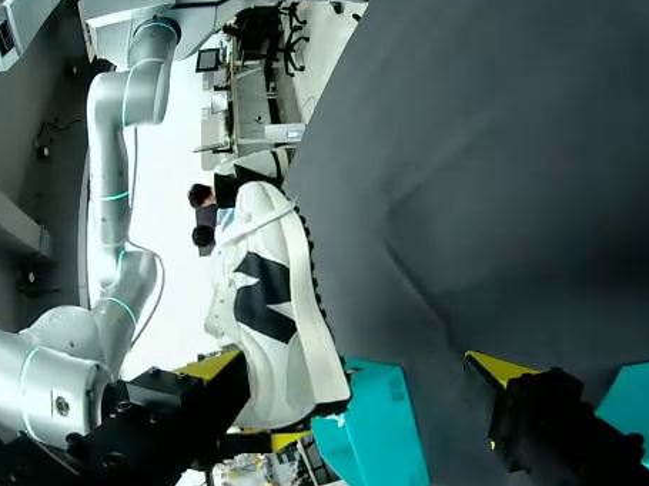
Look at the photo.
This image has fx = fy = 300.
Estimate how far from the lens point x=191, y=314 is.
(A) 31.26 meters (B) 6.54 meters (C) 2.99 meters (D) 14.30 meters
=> C
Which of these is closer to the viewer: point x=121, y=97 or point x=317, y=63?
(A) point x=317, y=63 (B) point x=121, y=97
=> B
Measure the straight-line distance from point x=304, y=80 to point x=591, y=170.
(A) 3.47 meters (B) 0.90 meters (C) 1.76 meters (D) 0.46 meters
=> A
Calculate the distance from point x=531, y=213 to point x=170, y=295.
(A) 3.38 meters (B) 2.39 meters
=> A
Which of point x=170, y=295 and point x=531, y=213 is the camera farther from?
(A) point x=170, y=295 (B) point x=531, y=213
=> A
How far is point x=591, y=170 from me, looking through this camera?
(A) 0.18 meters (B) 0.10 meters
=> A
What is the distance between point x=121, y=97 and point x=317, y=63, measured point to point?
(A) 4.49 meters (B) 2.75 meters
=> B
